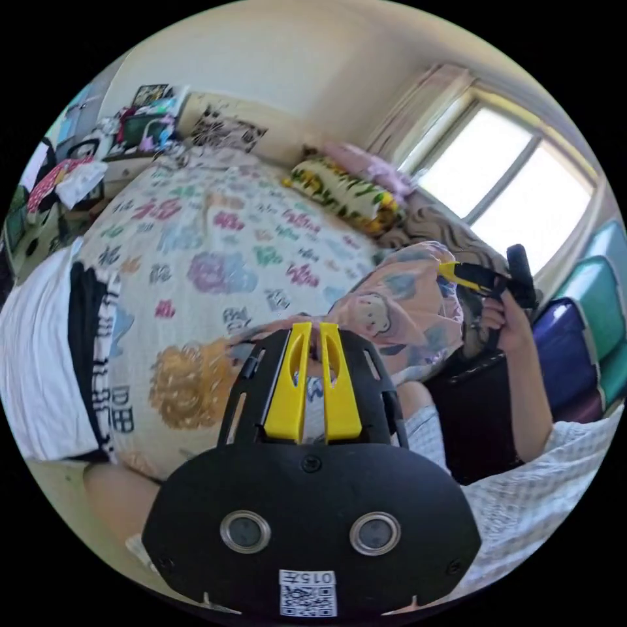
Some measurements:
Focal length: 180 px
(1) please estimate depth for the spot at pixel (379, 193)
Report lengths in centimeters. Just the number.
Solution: 97.3
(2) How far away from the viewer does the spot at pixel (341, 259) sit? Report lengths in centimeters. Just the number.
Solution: 77.7
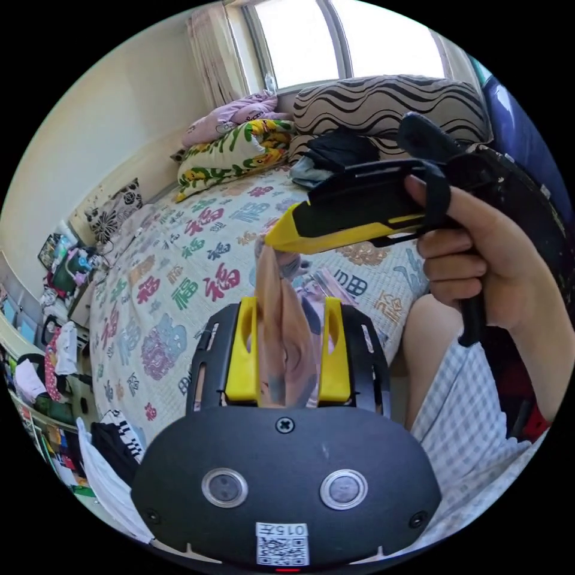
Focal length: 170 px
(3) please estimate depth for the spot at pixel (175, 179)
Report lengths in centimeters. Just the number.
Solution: 127.8
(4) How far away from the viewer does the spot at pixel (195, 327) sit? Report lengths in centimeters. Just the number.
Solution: 37.9
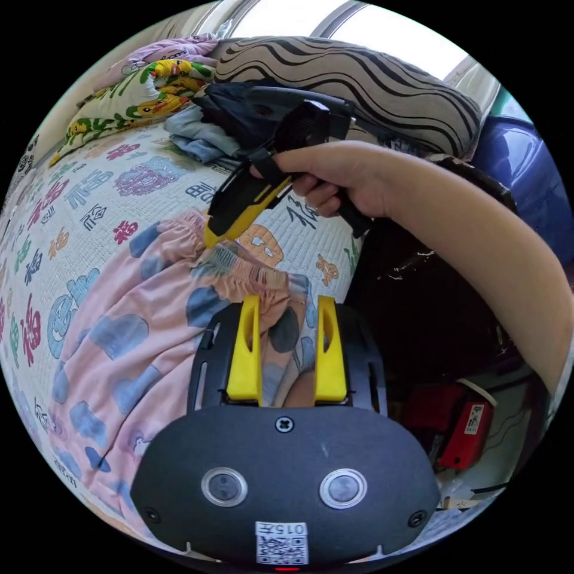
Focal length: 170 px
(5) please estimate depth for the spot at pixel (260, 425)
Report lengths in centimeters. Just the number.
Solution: 4.5
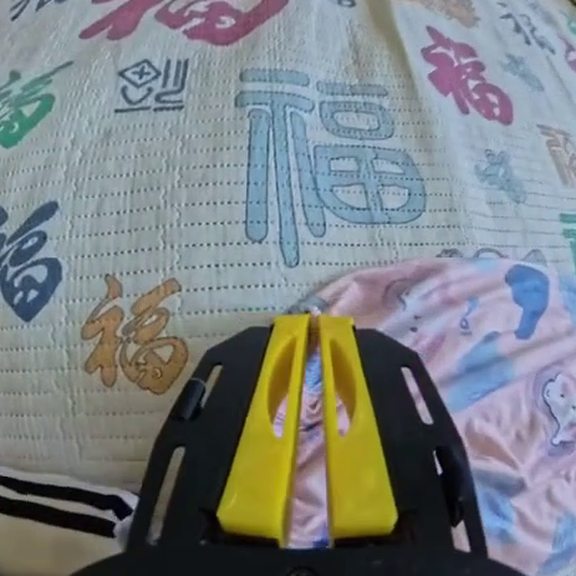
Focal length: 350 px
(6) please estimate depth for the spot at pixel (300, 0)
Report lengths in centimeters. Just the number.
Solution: 29.1
